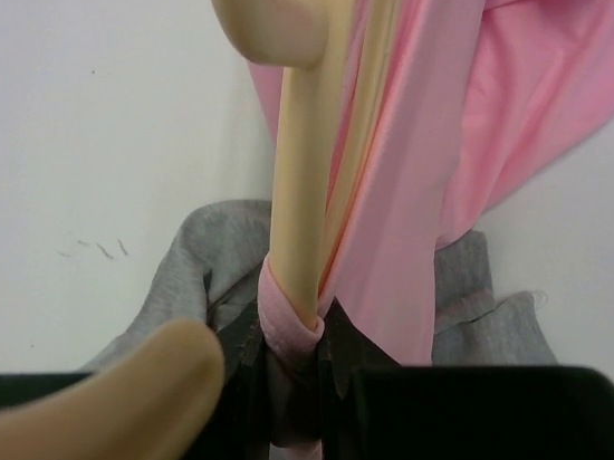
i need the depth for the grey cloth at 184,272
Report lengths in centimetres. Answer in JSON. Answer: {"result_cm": 29.8}
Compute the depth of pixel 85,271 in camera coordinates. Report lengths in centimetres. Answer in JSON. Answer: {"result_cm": 34.7}
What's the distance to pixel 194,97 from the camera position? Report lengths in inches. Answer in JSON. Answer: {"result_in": 11.5}
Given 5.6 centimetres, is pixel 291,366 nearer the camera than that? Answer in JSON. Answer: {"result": false}
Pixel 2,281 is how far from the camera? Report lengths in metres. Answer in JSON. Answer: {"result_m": 0.373}
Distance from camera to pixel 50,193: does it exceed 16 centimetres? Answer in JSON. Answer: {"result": true}
